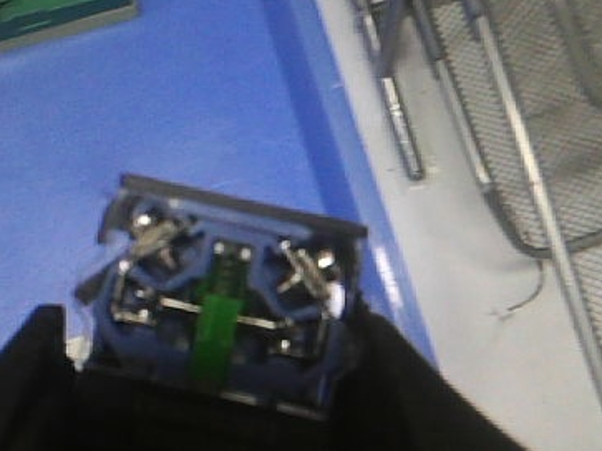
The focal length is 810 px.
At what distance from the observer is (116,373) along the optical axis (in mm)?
109

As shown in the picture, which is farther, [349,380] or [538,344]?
[538,344]

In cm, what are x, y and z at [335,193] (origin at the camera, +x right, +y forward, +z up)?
(1.7, 41.6, 1.6)

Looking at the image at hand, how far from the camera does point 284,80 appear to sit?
436 mm

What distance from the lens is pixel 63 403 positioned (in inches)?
4.22

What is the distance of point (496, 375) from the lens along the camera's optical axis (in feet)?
1.395

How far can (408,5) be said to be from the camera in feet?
1.250

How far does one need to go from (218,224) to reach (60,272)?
1.034ft

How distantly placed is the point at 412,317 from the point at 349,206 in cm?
6.1

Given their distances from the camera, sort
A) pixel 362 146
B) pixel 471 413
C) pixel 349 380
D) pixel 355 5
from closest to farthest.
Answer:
pixel 471 413, pixel 349 380, pixel 362 146, pixel 355 5

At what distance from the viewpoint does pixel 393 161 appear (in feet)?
1.443

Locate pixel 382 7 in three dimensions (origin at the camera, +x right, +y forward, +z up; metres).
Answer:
(0.043, 0.436, 0.116)

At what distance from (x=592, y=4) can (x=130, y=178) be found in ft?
0.748

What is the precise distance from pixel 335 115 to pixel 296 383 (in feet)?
1.005

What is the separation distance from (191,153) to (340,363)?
12.75 inches

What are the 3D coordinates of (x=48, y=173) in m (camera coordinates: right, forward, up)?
(-0.133, 0.419, 0.027)

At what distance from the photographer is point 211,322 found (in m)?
0.109

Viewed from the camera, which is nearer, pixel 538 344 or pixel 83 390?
pixel 83 390

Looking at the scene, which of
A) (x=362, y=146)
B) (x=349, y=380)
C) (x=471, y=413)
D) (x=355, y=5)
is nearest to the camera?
(x=471, y=413)

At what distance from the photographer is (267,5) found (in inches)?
17.24

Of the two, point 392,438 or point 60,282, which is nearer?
point 392,438

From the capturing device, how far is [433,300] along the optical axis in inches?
16.88

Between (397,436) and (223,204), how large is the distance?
42 mm
